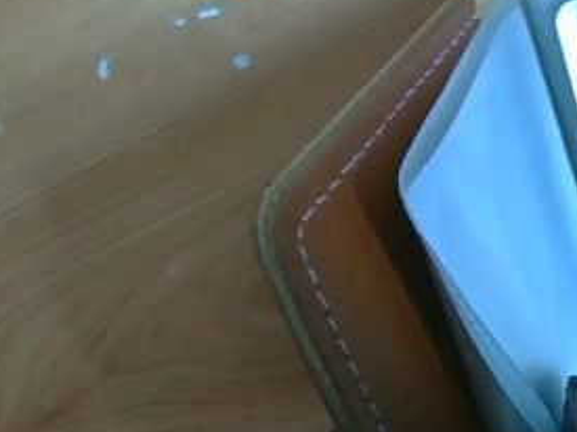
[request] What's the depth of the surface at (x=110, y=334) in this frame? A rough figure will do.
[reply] roughly 13cm
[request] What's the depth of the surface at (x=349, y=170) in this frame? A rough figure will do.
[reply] roughly 10cm
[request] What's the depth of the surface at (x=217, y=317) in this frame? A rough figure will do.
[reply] roughly 14cm
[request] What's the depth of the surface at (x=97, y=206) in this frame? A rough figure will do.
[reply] roughly 13cm
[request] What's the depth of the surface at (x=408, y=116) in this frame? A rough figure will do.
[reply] roughly 11cm
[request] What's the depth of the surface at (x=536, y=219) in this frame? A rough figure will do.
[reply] roughly 13cm
